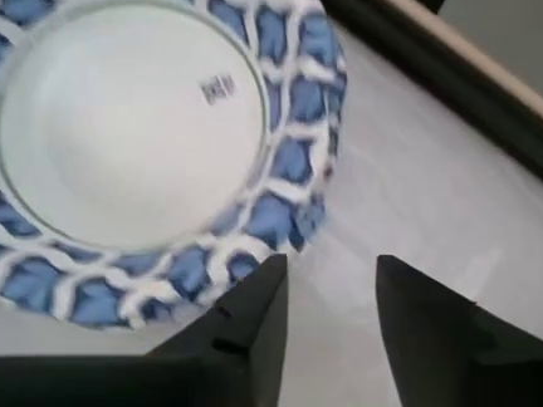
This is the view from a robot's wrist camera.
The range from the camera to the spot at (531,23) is 0.225 metres.
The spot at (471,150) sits 0.207 metres from the camera.
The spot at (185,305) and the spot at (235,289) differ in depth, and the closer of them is the spot at (235,289).
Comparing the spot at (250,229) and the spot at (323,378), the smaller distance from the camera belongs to the spot at (250,229).
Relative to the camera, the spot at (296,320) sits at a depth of 0.186 metres.
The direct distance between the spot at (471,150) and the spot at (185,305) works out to 0.162 metres.
